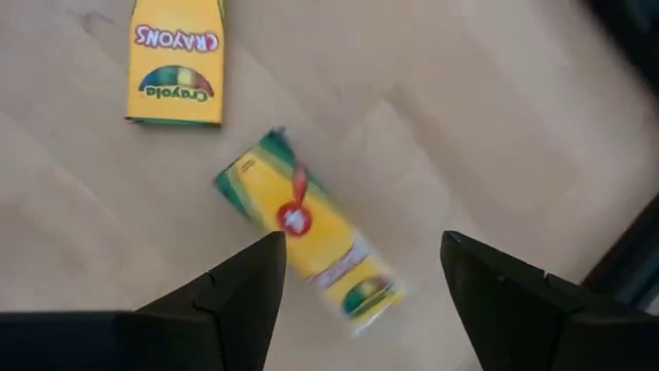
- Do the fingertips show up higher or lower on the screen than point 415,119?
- lower
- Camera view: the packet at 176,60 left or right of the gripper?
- left
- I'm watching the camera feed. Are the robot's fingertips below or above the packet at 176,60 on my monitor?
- below
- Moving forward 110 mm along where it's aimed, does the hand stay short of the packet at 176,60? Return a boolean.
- false
